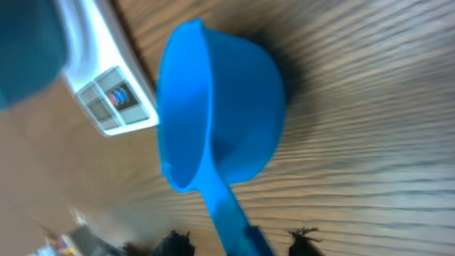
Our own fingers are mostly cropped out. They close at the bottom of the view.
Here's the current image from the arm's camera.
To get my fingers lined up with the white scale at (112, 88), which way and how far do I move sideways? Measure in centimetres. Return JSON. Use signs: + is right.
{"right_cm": -12.9}
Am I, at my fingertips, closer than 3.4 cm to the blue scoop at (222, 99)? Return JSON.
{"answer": false}
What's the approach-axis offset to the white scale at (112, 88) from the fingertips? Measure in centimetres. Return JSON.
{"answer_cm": 19.3}
